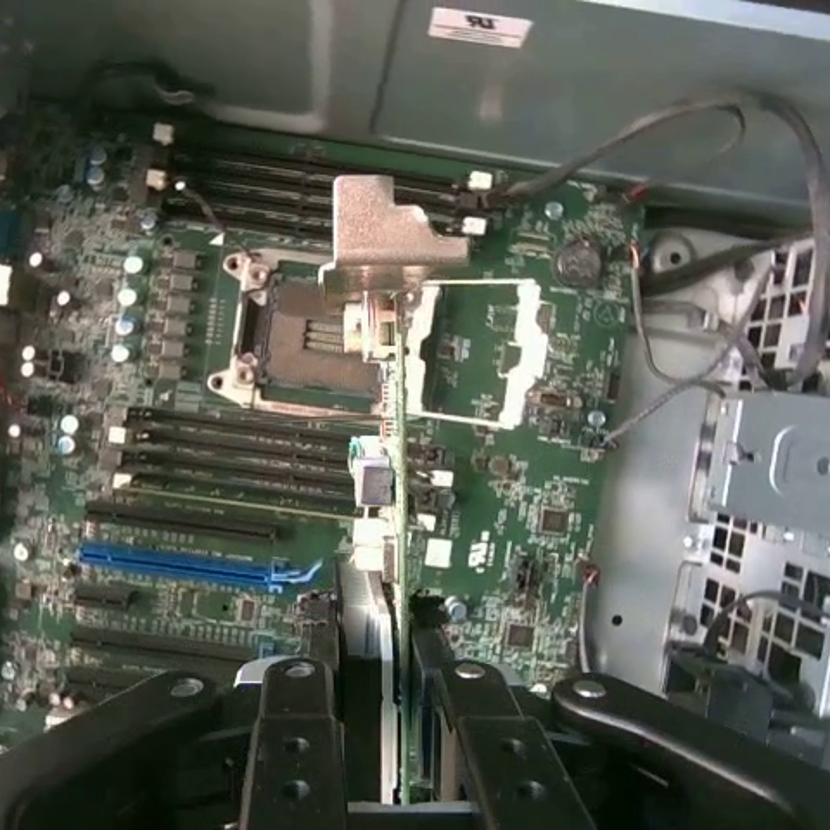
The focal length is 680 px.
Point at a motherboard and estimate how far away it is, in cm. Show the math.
Position in the image: (236, 433)
Edges: (8, 429), (611, 416)
Apparent span = sqrt((611 - 8)^2 + (429 - 416)^2) = 603 px
Actual span: about 28.2 cm
Distance from the camera = focal length * actual span / apparent span = 680 * 28.2 / 603 = 31.8 cm
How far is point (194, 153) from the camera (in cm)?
31.4
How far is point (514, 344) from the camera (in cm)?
32.5
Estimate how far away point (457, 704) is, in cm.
9.8
